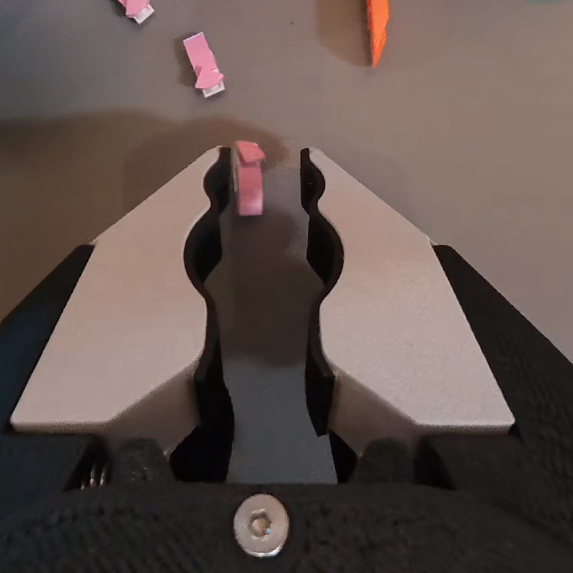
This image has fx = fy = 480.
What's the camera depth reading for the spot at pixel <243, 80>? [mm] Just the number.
161

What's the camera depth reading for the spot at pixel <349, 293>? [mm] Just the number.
86

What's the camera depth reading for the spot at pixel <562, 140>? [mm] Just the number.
146

